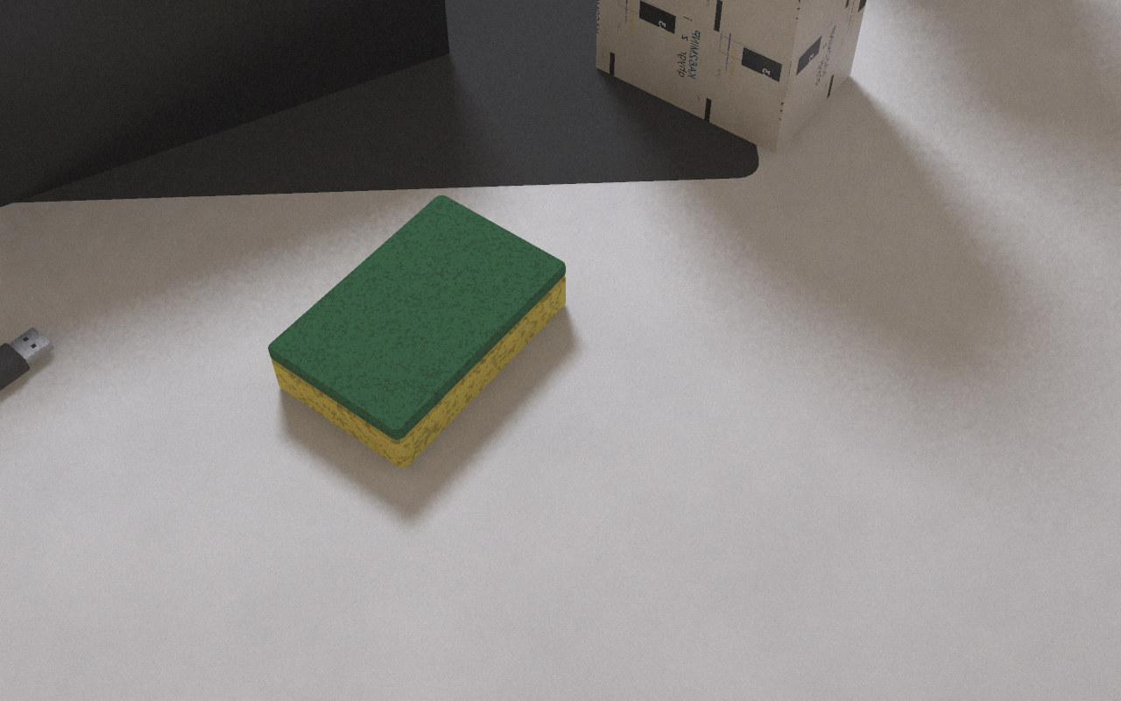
* **the sponge at (419, 329) distance from lens:** 490 millimetres.
* **the plug at (21, 355) distance from lens:** 507 millimetres.
* **the surface at (780, 38) distance from lens:** 536 millimetres.
* **the surface at (680, 68) distance from lens:** 584 millimetres.
